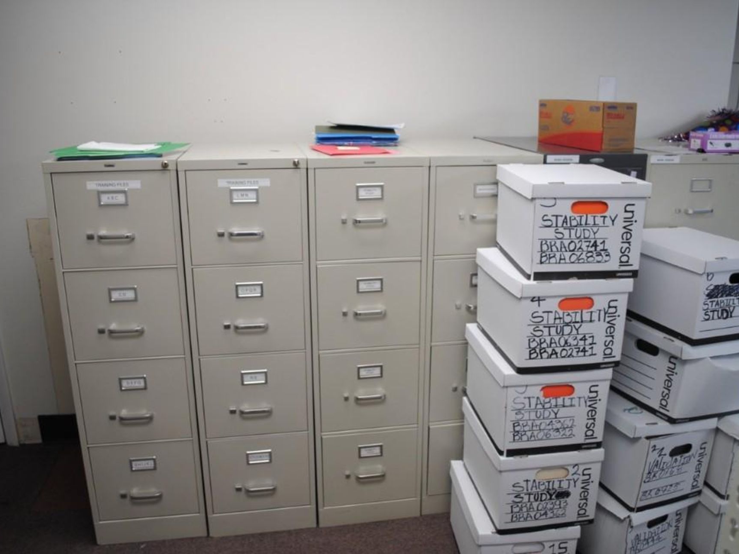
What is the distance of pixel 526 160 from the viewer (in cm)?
207

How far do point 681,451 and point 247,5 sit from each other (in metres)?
2.28

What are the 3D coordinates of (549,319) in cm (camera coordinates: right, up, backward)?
(53, -12, -177)

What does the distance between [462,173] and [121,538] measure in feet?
5.92

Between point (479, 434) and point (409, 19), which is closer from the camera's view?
point (479, 434)

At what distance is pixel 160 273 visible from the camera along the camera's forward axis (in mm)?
1989

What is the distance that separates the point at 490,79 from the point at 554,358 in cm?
138

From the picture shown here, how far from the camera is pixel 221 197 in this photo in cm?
195

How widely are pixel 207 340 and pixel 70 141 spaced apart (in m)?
1.07

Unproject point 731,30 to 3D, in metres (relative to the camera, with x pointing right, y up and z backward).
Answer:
(1.71, 1.16, -2.81)

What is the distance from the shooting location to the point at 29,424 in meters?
2.75

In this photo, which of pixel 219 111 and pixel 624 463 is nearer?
pixel 624 463

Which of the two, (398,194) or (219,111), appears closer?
(398,194)

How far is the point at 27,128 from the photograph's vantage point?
241 centimetres

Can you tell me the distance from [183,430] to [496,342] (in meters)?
1.14

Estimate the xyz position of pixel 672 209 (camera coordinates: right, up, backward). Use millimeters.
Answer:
(1143, 253, -2243)

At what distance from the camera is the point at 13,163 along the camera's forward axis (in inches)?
96.3

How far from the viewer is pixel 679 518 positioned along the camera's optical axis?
2.08 meters

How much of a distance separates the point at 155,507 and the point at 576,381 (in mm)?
1556

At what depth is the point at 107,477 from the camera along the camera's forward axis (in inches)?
84.4

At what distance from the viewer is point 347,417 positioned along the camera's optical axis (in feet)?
7.23
